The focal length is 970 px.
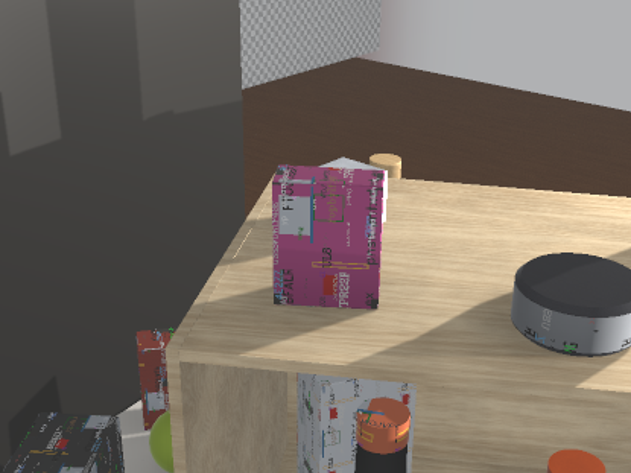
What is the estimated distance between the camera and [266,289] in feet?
2.169

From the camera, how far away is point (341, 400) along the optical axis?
0.808 metres

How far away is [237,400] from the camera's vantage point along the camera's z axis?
754mm

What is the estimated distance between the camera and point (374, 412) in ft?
1.758

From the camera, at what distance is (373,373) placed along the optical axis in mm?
572

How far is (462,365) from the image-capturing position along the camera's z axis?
1.880 feet

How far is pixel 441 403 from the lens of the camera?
94.0cm

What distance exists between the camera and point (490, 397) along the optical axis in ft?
3.041
